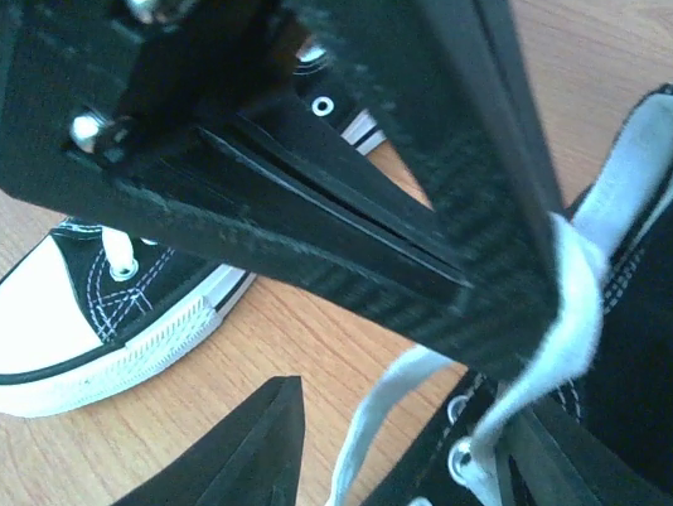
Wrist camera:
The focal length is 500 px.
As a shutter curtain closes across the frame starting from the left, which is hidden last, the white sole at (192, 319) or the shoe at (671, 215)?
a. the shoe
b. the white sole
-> a. the shoe
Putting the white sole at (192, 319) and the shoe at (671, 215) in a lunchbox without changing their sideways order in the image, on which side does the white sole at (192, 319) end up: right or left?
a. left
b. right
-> a. left
